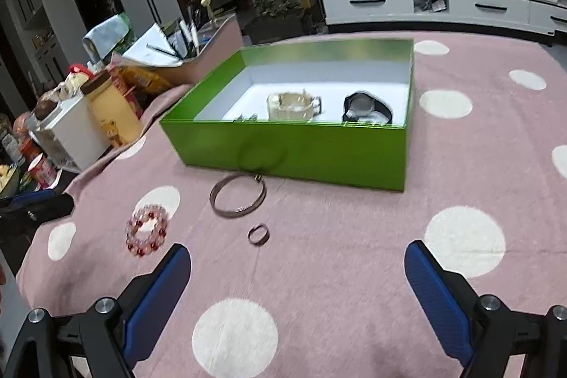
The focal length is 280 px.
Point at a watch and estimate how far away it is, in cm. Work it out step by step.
Location: (363, 108)
Edges: (343, 106), (390, 108)
Span in the image = sqrt((390 - 343)^2 + (108 - 106)^2) = 47 px
Real span: about 5.5 cm
Depth = focal length * real span / span in the image = 280 * 5.5 / 47 = 32.8 cm
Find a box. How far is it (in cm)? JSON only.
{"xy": [322, 149], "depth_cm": 24.6}
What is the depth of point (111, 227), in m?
0.30
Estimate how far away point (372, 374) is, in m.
0.14
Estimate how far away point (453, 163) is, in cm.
25.8
